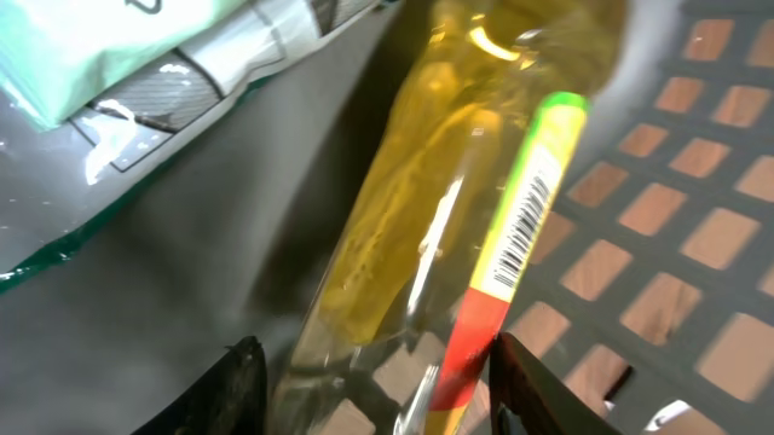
Input: Work out how much the end effector should move sideways and vertically to point at the bottle.
Output: Needs 0.8 in to the right and 1.9 in up to point at the bottle.
